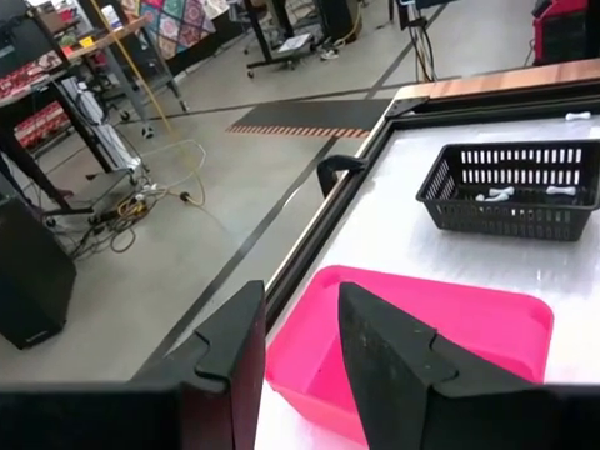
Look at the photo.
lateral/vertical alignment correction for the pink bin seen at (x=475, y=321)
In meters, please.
0.154 right; 0.122 down
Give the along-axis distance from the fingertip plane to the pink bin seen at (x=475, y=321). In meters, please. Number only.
0.177
